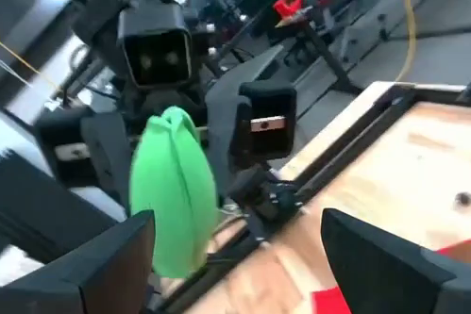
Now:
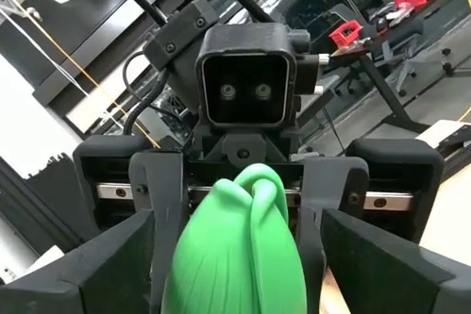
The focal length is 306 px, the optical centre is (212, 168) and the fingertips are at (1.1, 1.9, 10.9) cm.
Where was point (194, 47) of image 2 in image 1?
[113, 25]
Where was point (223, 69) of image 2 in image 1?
[139, 44]
